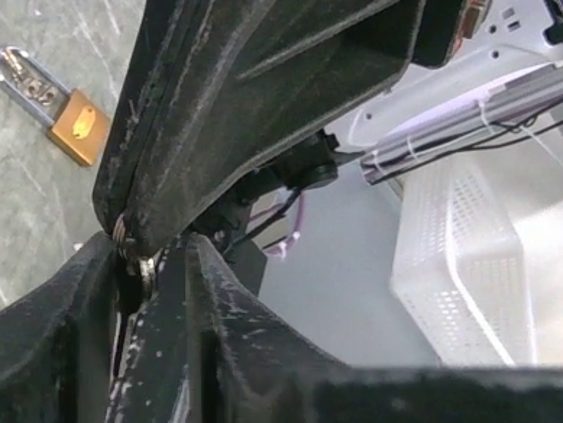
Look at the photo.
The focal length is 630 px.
(1) What's the depth of point [530, 178] in this frame? I need it in cm.
Solution: It's roughly 118.1 centimetres from the lens.
(2) is point [392, 9] further away than 30 centimetres from cam
Solution: no
(3) Measure how far the brass padlock at [65, 118] and the key at [142, 265] are from each other. I need it in cm.
Solution: The distance is about 41.1 centimetres.
